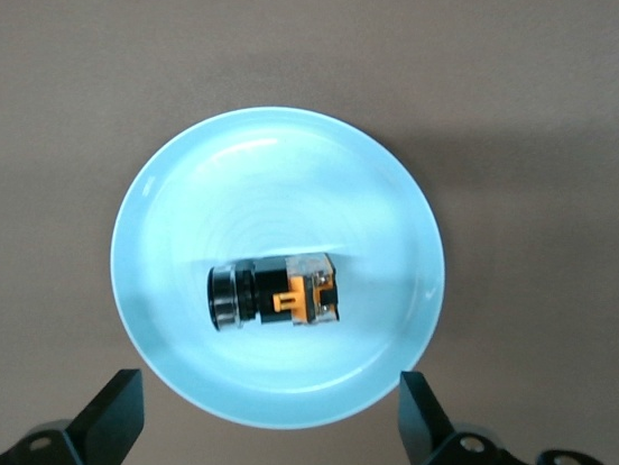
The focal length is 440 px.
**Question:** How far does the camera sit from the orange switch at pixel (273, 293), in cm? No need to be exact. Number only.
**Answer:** 22

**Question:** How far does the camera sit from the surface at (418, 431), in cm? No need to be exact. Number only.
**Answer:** 13

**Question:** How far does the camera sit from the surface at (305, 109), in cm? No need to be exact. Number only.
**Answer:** 24

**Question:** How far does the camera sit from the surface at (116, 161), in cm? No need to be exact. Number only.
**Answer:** 25

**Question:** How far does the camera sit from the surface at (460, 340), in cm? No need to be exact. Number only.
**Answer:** 26

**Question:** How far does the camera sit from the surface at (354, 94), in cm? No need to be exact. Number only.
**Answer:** 23

